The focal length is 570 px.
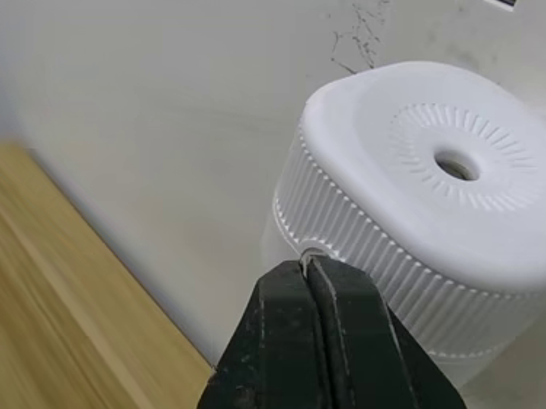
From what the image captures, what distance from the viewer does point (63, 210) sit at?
18.99 inches

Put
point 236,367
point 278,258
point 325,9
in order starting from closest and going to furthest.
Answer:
point 236,367 < point 278,258 < point 325,9

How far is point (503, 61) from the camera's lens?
0.449ft

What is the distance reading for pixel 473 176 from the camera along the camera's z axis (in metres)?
0.108

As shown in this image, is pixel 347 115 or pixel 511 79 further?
pixel 511 79

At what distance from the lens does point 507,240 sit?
0.299ft

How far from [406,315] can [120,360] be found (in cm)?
31.7

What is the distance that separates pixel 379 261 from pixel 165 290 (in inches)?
14.15

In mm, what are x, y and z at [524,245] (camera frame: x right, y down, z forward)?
(40, 7, 92)

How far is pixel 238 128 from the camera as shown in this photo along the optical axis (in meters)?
0.282

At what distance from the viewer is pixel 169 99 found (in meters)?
0.327

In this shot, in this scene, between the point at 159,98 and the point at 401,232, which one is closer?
the point at 401,232

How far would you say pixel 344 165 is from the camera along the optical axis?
0.095m

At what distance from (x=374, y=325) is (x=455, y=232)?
0.026 meters

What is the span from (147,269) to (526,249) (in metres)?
0.387

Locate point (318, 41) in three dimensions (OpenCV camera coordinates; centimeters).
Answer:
(1.7, -6.3, 22.1)

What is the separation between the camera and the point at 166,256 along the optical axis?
417 mm

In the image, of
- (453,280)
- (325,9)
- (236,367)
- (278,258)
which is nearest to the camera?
(236,367)

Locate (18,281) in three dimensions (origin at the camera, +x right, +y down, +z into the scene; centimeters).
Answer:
(-19.1, 5.8, 41.5)

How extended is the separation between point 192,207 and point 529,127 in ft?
0.876

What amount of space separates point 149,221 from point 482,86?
0.331 meters

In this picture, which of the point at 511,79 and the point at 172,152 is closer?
the point at 511,79

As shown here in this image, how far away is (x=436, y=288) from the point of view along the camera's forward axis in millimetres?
90
